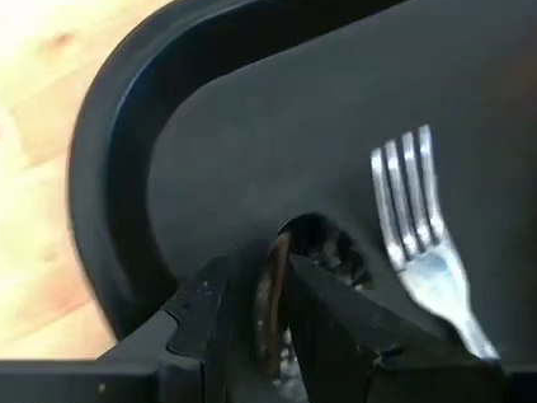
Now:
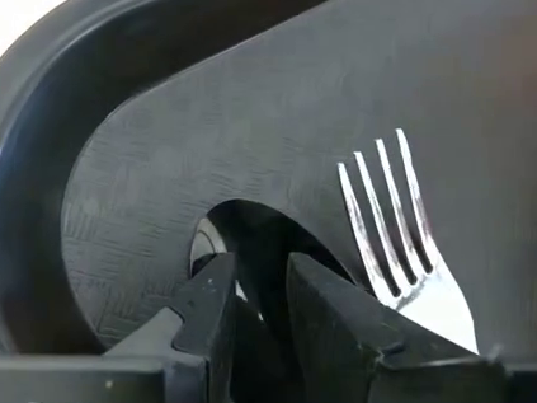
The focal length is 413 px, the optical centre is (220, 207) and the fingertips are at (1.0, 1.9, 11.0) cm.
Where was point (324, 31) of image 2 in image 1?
[366, 40]
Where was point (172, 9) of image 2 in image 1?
[246, 15]
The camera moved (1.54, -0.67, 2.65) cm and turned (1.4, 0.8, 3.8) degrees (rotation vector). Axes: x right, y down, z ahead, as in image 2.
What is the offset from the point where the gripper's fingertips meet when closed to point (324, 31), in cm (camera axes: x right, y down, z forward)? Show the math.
In image 1: (366, 40)
Lens distortion: small
Corrected for the turn = (366, 40) rotated by (-1.4, -0.8, -3.8) degrees = (347, 43)
Disparity in x = 347 − 324 = 23 px
Pixels from centre = 347 − 220 = 127 px
Depth = (focal length × move right − pixels from centre × move ahead) ÷ disparity = (413 × 1.54 − 127 × 2.65) ÷ 23 = (636.02 − 336.55) ÷ 23 = 299.47 ÷ 23 = 13.0 cm
Right of the camera = (x − centre x) × depth ÷ focal length = (324 − 220) × 13.0 ÷ 413 = 3.3 cm
Down from the camera = (y − centre y) × depth ÷ focal length = (31 − 207) × 13.0 ÷ 413 = -5.5 cm
Offset = (right, down, depth) − fingertips = (3.3, -5.5, 13.0) − (1.0, 1.9, 11.0) = (2.3, -7.4, 2.0) cm
Between the fingers? no
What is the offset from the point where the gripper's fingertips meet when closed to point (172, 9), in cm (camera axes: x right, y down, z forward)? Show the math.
In image 1: (246, 15)
Lens distortion: small
Corrected for the turn = (246, 15) rotated by (-1.4, -0.8, -3.8) degrees = (228, 26)
Disparity in x = 228 − 172 = 56 px
Pixels from centre = 228 − 220 = 8 px
Depth = (focal length × move right − pixels from centre × move ahead) ÷ disparity = (413 × 1.54 − 8 × 2.65) ÷ 56 = (636.02 − 21.2) ÷ 56 = 614.82 ÷ 56 = 11.0 cm
Right of the camera = (x − centre x) × depth ÷ focal length = (172 − 220) × 11.0 ÷ 413 = -1.3 cm
Down from the camera = (y − centre y) × depth ÷ focal length = (9 − 207) × 11.0 ÷ 413 = -5.3 cm
Offset = (right, down, depth) − fingertips = (-1.3, -5.3, 11.0) − (1.0, 1.9, 11.0) = (-2.3, -7.2, 0.0) cm
Between the fingers? no
